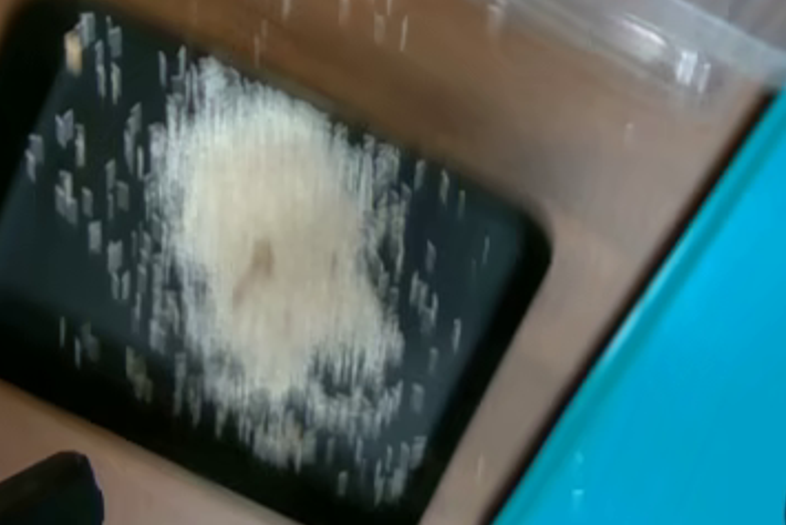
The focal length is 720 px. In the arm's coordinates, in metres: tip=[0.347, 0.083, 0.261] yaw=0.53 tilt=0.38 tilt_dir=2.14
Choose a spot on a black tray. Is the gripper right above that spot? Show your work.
Black tray: pixel (9, 302)
Spot straight below the gripper: (457, 269)
Offset right in the image ≈ -0.233 m
Offset up in the image ≈ -0.021 m
Image right, in the arm's axes = (cos(yaw), sin(yaw)) = (cos(0.53), sin(0.53)) = (0.863, 0.506)
Image up, in the arm's axes = (-sin(yaw), cos(yaw)) = (-0.506, 0.863)
Move = offset right × image right + offset up × image up = -0.233 × (0.863, 0.506) + (-0.021) × (-0.506, 0.863) = (-0.190, -0.136) m
Target = tip + move = (0.347, 0.083) + (-0.190, -0.136) = (0.157, -0.053) m
Length of the move = √((-0.190)² + (-0.136)²) = 0.234 m
Lined up (within 0.02 m)? 0.234 ≥ 0.02, so no
